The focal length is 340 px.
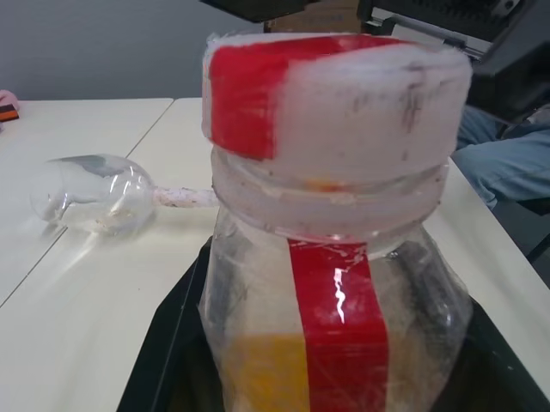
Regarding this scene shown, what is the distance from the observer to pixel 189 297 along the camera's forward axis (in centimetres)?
6.7

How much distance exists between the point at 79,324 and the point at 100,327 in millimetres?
17

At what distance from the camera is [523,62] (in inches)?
3.03

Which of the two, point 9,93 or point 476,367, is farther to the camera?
point 9,93

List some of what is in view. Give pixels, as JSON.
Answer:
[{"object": "glass", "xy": [95, 195]}]

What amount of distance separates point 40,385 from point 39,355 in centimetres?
2.3

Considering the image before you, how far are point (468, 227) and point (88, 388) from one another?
31.6 centimetres

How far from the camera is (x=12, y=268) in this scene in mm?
279

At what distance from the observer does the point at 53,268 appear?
0.910 feet

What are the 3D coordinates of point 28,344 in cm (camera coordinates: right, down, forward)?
(-16.4, 9.2, 22.1)

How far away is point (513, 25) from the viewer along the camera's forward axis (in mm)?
79

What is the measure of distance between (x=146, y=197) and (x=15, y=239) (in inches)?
5.48

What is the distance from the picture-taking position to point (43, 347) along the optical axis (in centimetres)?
21.9

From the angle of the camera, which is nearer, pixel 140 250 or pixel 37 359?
pixel 37 359

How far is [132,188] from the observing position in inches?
11.04

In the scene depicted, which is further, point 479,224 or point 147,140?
point 147,140

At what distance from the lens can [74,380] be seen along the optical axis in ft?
0.659

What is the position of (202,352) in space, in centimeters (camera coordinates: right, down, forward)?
(-1.4, 2.6, 6.1)
